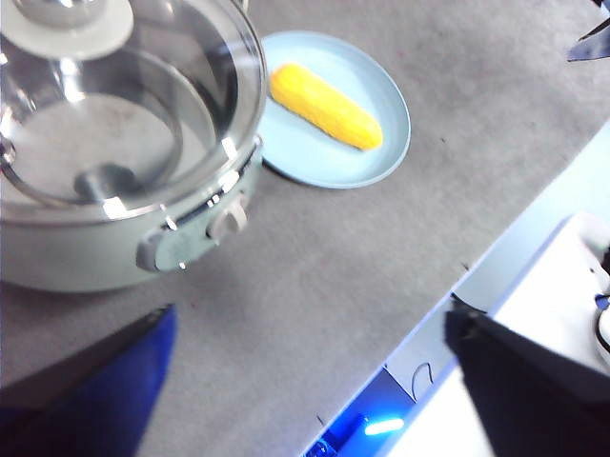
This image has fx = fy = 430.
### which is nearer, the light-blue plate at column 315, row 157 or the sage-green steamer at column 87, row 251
the sage-green steamer

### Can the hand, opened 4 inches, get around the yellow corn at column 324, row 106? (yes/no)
yes

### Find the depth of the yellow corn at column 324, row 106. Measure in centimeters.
44.1 centimeters

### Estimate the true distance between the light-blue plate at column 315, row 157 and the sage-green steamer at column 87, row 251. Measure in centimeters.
25.4 centimeters

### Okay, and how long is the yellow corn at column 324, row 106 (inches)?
5.3 inches

